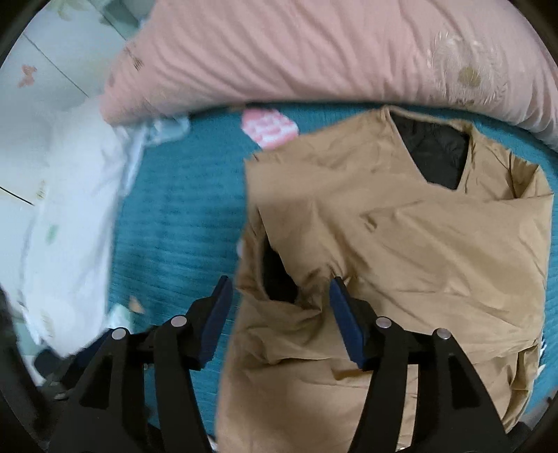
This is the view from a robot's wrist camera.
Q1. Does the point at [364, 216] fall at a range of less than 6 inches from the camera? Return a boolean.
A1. False

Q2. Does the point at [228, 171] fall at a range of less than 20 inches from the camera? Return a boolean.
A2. True

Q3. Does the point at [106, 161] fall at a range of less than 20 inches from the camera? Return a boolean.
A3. True

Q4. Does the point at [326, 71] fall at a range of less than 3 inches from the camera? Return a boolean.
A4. False

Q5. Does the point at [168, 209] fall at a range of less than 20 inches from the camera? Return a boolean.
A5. True

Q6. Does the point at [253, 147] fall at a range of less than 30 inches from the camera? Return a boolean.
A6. True

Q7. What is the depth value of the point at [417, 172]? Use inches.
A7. 8.2

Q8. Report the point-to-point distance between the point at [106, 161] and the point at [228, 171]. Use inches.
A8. 11.1

